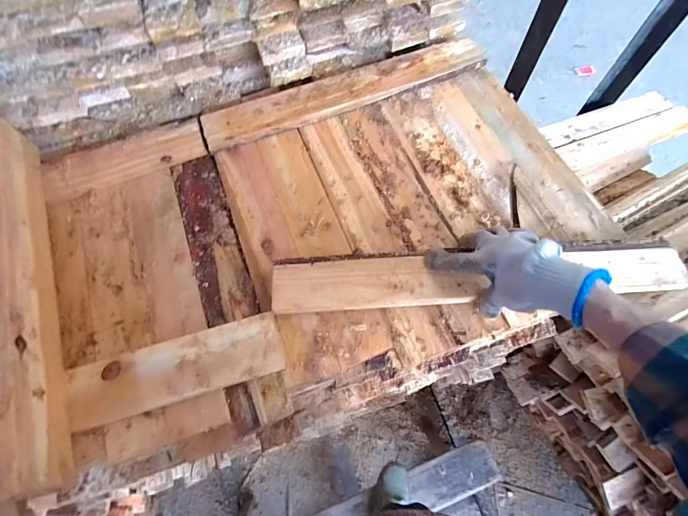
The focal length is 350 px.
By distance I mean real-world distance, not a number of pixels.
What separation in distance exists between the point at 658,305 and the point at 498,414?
992 millimetres

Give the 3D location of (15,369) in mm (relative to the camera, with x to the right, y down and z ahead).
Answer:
(-337, 114, 359)

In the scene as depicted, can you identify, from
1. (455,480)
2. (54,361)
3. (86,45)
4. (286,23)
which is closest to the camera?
(54,361)

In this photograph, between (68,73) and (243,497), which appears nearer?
(68,73)

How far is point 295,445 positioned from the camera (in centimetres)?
148.9

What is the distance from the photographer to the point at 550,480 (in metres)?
1.45

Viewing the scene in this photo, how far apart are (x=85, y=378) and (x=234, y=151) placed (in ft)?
1.24

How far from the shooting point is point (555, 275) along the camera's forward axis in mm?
353

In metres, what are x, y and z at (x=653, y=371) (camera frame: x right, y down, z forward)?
(0.247, 0.091, 0.279)

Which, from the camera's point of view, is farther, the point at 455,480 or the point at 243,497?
the point at 243,497

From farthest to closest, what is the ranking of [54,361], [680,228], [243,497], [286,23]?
[243,497] → [680,228] → [286,23] → [54,361]

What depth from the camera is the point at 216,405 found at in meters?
0.42

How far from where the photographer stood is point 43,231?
1.627 feet

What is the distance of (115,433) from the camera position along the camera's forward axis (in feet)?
1.35

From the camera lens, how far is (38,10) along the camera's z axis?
43.2 cm

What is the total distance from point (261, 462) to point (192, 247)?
4.294 feet

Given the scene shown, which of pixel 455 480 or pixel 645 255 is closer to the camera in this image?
pixel 645 255

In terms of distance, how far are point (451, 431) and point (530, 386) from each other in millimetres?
566

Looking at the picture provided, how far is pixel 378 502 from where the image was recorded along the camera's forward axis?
1042 millimetres

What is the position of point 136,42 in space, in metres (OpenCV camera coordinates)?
(-0.296, -0.306, 0.497)

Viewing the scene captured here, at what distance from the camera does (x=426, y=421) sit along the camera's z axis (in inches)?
59.40

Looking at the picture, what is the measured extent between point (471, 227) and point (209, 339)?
38.3 cm

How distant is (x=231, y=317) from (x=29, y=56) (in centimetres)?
43.6
